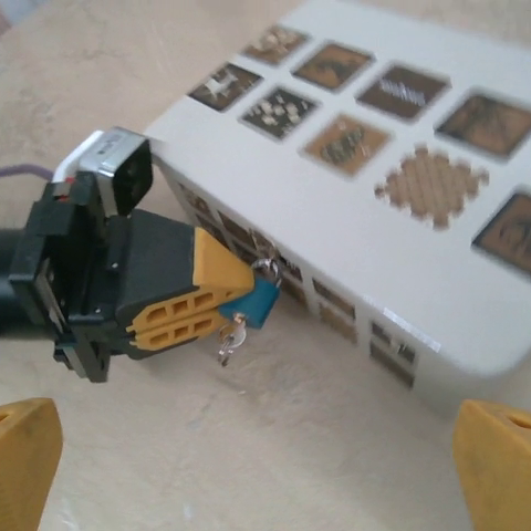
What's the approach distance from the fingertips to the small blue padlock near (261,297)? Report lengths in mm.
Roughly 123 millimetres.
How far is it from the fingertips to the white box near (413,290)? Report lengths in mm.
Roughly 112 millimetres.
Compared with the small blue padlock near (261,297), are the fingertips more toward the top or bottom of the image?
Bottom.
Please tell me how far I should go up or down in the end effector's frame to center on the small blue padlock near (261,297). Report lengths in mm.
44 millimetres down.
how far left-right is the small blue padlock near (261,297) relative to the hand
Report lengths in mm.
2 millimetres right.
